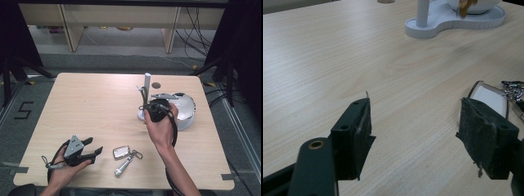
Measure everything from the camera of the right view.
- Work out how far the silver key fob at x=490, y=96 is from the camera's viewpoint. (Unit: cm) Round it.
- 18 centimetres
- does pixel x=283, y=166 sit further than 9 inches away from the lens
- No
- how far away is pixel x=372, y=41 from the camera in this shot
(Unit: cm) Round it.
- 29 centimetres
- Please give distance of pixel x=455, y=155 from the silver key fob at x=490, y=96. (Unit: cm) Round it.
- 8 centimetres
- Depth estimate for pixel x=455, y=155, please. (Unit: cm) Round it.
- 14 centimetres
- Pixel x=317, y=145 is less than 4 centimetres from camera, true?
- No
